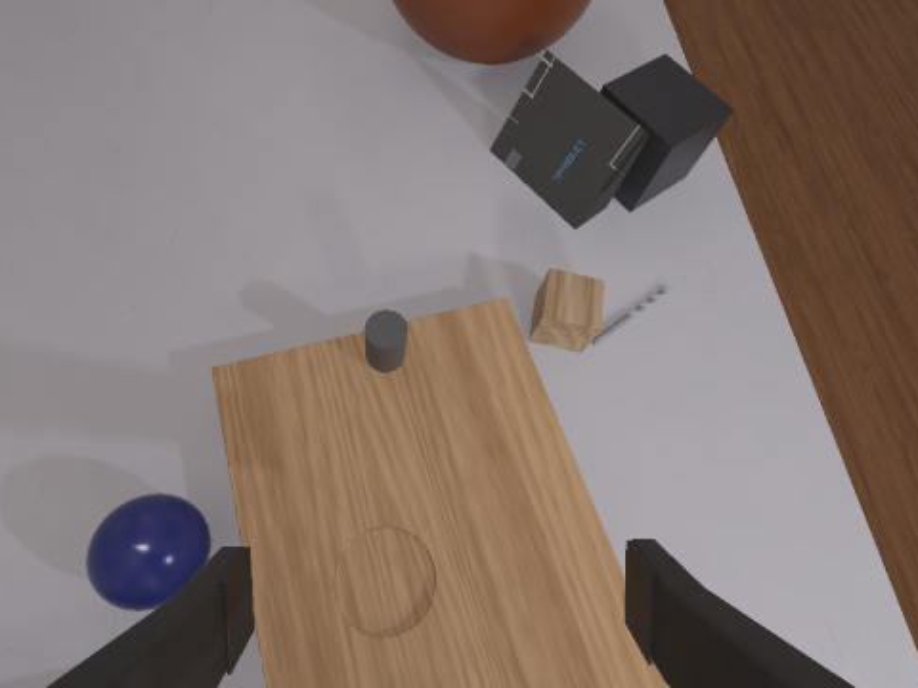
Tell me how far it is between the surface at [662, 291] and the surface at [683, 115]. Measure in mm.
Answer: 98
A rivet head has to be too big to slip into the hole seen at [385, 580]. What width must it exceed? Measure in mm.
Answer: 41
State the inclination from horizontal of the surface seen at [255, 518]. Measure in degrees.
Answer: 0
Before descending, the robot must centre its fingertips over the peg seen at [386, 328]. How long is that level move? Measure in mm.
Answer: 105
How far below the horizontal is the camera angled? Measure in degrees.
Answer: 63
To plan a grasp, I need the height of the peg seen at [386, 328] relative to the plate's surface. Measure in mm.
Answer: 27
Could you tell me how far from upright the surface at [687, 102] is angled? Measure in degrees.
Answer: 90
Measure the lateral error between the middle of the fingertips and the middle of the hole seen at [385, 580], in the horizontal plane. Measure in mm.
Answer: 14
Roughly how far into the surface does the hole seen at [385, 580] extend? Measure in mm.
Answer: 3
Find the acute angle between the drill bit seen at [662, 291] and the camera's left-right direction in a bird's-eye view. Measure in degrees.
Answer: 38
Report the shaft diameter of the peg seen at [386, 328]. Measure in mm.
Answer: 19
